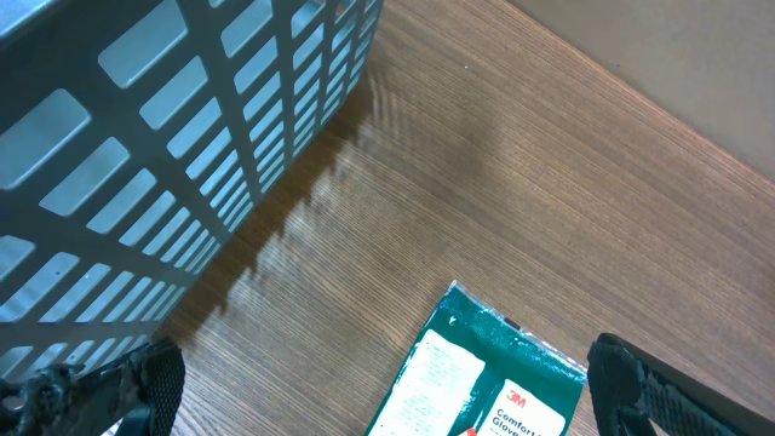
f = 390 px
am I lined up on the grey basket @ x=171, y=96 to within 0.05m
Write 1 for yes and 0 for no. 0
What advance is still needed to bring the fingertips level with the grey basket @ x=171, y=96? 0.064m
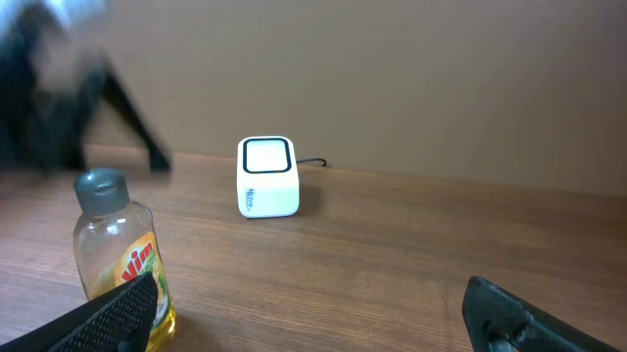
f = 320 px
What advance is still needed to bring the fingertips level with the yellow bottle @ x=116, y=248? 0.113m
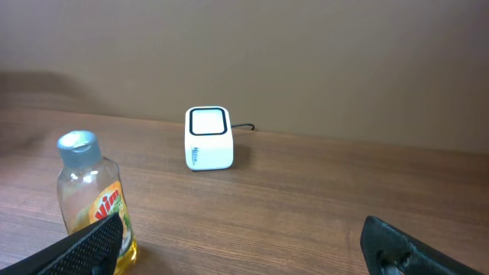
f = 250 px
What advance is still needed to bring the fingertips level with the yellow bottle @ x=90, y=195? 0.113m
